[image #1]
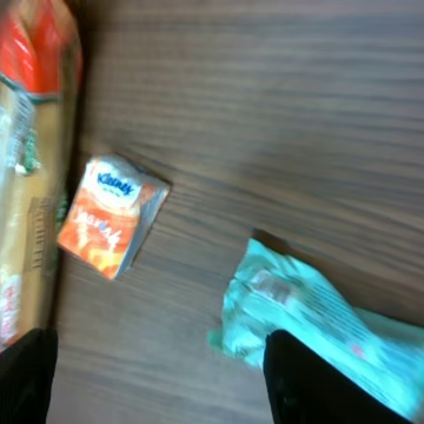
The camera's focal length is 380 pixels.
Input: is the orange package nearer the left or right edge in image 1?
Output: Left
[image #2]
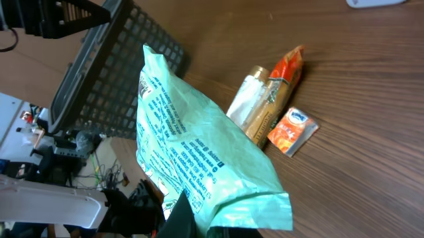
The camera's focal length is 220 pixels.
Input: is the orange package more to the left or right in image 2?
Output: Right
